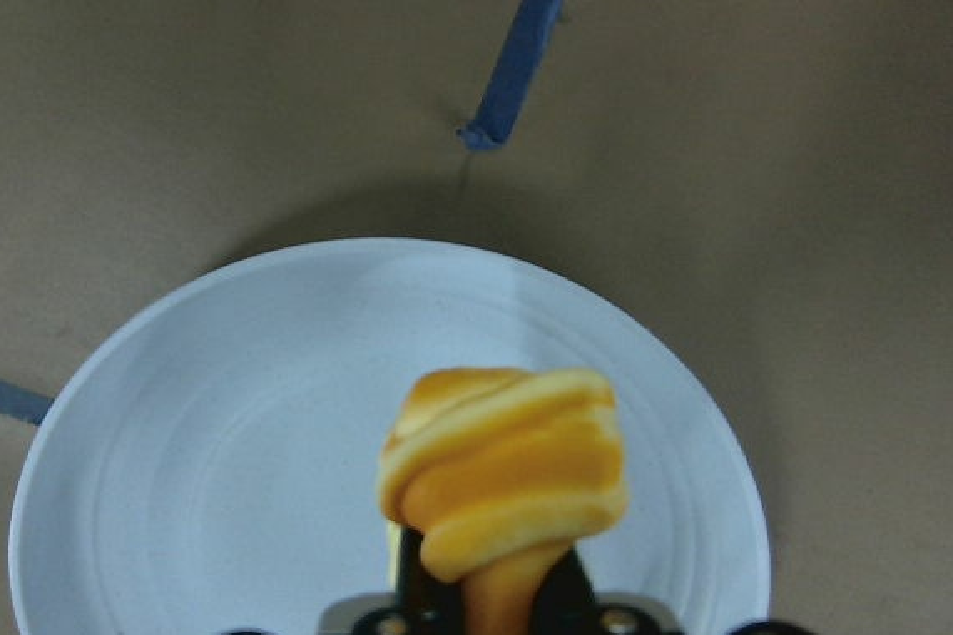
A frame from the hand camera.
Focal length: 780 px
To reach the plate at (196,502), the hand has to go left.
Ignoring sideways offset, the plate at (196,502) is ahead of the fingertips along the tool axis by 6 centimetres.
